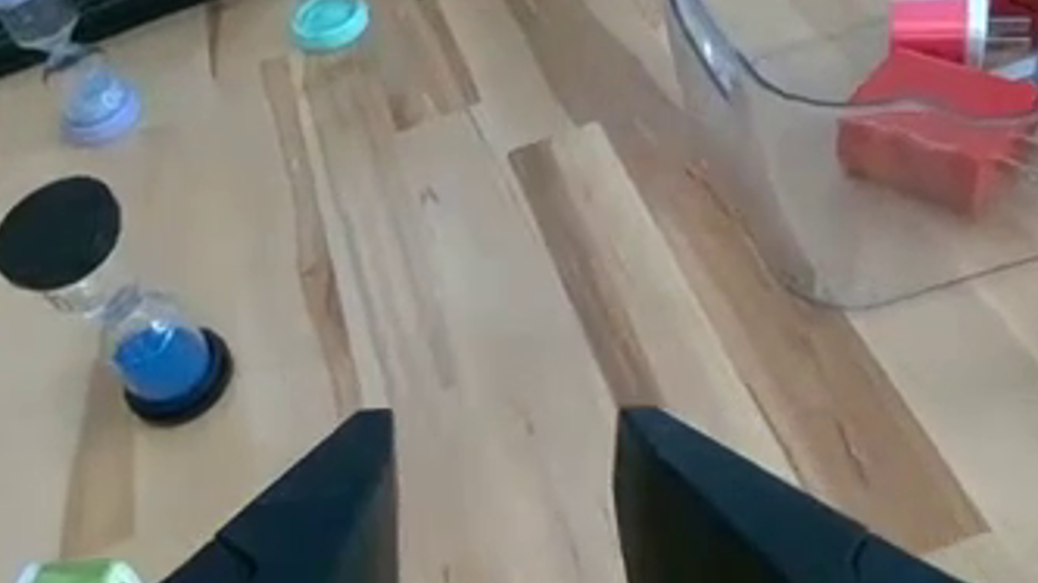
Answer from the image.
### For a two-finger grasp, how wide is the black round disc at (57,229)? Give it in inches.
Roughly 1.8 inches

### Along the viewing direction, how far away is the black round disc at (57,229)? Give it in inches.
Roughly 13.5 inches

